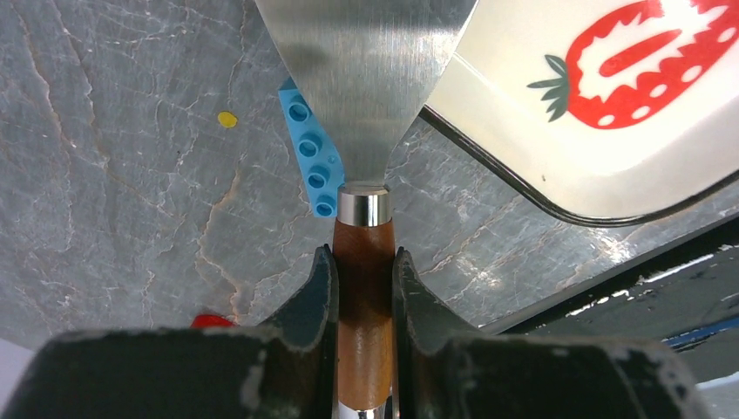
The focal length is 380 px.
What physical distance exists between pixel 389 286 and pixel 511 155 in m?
0.082

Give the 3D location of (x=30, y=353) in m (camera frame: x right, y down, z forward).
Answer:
(-0.342, 0.141, 0.371)

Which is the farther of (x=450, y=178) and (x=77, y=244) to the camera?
(x=77, y=244)

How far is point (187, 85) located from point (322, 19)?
10.3cm

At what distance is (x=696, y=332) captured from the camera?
22.6 centimetres

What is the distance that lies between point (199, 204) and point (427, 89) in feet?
0.532

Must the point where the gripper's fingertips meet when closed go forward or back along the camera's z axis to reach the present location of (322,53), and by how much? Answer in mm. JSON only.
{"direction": "back", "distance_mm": 51}

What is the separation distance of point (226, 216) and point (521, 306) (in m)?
0.188

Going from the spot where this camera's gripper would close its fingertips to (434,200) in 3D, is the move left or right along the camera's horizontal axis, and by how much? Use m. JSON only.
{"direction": "right", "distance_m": 0.032}

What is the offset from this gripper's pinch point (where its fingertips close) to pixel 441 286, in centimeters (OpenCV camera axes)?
(4.3, 2.8, 8.4)

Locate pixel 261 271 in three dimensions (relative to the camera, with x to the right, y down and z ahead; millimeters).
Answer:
(-74, 39, 245)

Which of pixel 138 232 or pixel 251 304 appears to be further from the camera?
pixel 251 304

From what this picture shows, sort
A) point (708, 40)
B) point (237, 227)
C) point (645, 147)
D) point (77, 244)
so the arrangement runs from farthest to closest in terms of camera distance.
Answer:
point (77, 244) → point (237, 227) → point (645, 147) → point (708, 40)

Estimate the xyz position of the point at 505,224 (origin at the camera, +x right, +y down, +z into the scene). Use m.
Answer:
(0.068, 0.007, 0.196)

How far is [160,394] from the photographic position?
33 millimetres

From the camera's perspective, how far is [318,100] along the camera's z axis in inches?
4.21

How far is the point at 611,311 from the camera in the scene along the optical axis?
22.6 centimetres

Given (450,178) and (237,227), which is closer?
(450,178)

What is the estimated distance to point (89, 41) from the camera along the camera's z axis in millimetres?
161

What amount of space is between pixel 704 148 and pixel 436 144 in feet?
0.352

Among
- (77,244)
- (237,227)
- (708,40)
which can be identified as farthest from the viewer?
(77,244)

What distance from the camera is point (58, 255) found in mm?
261

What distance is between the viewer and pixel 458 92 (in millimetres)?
151

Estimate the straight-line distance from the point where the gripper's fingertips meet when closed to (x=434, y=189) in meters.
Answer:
0.058

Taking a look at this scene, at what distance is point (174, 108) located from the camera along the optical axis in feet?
0.579

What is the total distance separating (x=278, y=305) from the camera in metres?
0.267

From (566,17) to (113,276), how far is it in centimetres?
31.3
